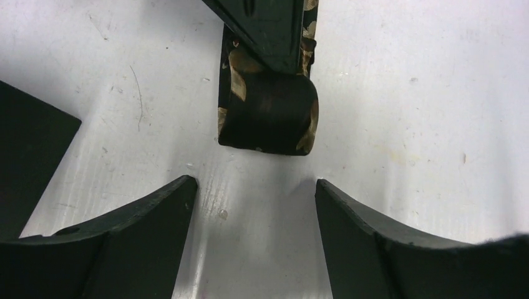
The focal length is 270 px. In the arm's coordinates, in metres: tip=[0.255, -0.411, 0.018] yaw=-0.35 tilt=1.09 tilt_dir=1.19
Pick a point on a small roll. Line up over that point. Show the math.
Small roll: at (268, 115)
Spot straight below the gripper: (253, 184)
Gap right in the image ~ 0.006 m
Gap up in the image ~ 0.031 m
Image right, in the arm's axes = (cos(yaw), sin(yaw)) = (cos(-0.35), sin(-0.35)) = (0.939, -0.343)
Image up, in the arm's axes = (-sin(yaw), cos(yaw)) = (0.343, 0.939)
Move = gap right * image right + gap up * image up = 0.006 * (0.939, -0.343) + 0.031 * (0.343, 0.939) = (0.016, 0.027) m
Goal = tip + move = (0.255, -0.411) + (0.016, 0.027) = (0.271, -0.384) m
Length of the move = sqrt(0.016**2 + 0.027**2) = 0.031 m
Lined up before the move (within 0.02 m)? 0.031 >= 0.02, so no
